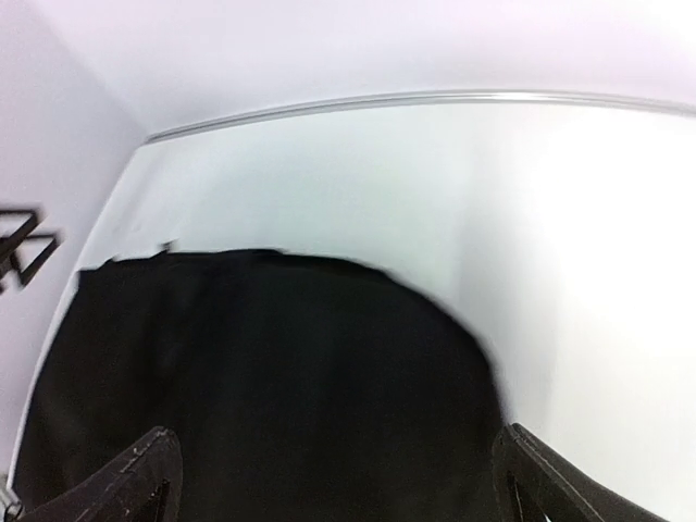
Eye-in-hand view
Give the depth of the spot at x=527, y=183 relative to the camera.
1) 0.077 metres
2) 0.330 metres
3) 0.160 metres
2)
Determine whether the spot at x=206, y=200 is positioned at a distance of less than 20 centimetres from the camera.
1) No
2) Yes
1)
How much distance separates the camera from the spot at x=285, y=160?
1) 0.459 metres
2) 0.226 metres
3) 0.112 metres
1)
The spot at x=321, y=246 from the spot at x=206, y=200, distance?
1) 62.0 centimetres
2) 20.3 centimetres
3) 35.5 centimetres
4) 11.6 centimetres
2)
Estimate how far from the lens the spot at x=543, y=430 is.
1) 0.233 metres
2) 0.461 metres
1)
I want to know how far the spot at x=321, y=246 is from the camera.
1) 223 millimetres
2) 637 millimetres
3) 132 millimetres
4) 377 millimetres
4)
